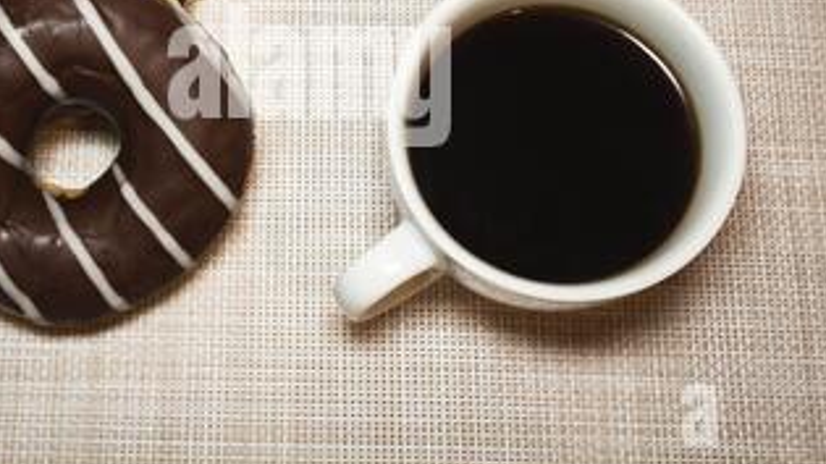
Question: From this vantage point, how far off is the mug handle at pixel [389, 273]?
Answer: 37.2 centimeters

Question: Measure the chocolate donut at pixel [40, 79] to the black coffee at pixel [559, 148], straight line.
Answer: 13.4 centimeters

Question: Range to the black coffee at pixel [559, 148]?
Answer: 39.9 centimeters

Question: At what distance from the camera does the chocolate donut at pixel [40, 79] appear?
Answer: 40.8 centimeters

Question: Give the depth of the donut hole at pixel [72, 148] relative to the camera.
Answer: 43.6 centimeters

